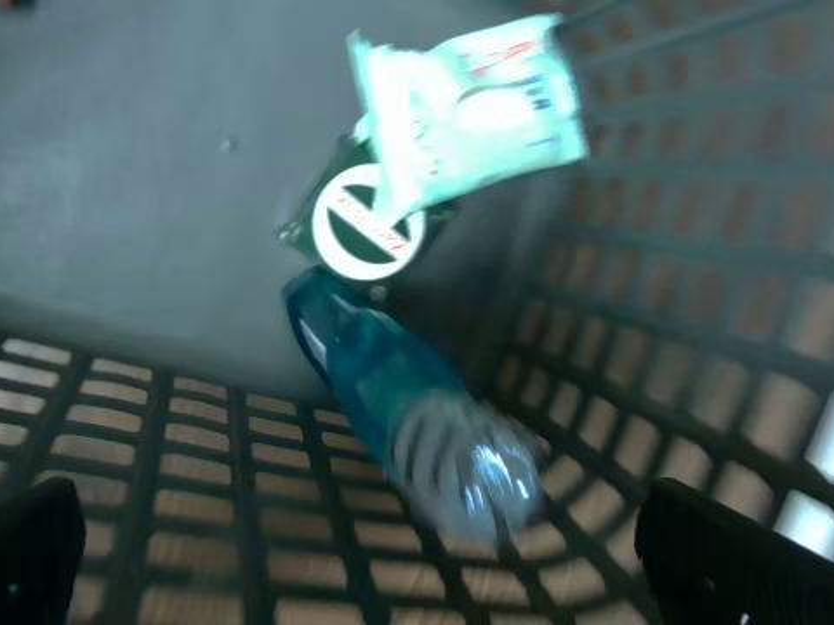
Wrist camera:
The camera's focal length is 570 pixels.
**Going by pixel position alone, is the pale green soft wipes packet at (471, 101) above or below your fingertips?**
Above.

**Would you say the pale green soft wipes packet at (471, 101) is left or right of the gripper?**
Right.

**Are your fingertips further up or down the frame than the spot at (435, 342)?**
Down.

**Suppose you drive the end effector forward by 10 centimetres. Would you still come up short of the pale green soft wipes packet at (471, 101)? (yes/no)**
Yes.

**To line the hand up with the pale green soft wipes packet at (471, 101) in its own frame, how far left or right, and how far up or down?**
5.6 centimetres to the right, 4.4 centimetres up.

